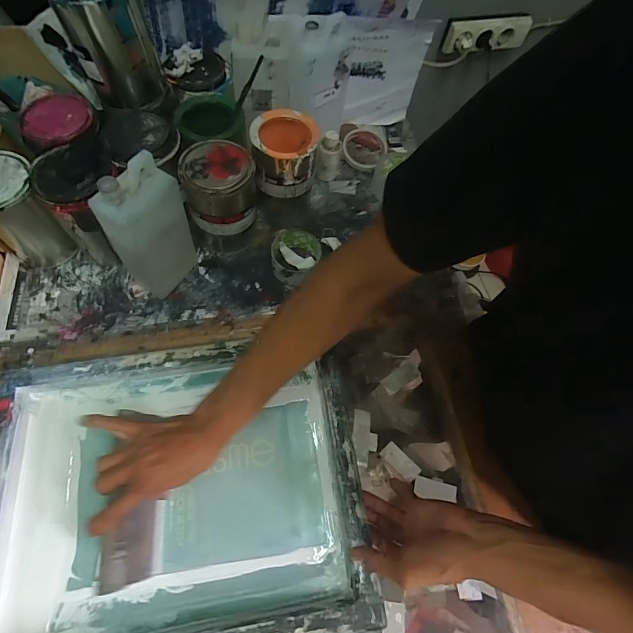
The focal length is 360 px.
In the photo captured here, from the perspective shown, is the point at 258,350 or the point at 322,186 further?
the point at 322,186

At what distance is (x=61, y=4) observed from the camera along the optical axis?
1.390 feet

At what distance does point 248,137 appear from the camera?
1.879 ft

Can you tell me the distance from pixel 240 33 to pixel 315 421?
597mm

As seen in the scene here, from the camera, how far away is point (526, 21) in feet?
2.735

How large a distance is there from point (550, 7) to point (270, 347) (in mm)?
1192

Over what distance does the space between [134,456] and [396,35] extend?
774mm

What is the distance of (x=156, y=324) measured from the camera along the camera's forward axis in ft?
1.840

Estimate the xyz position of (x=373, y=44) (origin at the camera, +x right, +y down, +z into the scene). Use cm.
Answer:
(9.8, -48.7, 65.0)

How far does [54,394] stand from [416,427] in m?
0.525

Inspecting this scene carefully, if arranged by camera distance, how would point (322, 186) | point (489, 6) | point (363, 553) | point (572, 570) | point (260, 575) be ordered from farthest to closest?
point (489, 6) > point (322, 186) > point (260, 575) > point (363, 553) > point (572, 570)

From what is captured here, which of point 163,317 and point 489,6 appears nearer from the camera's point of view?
point 163,317

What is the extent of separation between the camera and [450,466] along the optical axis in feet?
1.695

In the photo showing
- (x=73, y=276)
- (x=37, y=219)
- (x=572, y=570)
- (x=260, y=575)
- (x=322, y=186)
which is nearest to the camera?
(x=572, y=570)

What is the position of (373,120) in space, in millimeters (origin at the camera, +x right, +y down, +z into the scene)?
(120, -429, 797)

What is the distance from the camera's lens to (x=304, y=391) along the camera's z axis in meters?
0.535

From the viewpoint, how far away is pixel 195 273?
0.605 meters

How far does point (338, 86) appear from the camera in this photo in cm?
64.8

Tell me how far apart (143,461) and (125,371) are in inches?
6.34

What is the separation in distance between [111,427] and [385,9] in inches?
29.04

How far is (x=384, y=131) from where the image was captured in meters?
0.805

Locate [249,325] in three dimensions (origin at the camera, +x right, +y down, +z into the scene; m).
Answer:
(-0.110, 0.014, 0.575)

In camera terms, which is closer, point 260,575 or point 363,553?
point 363,553
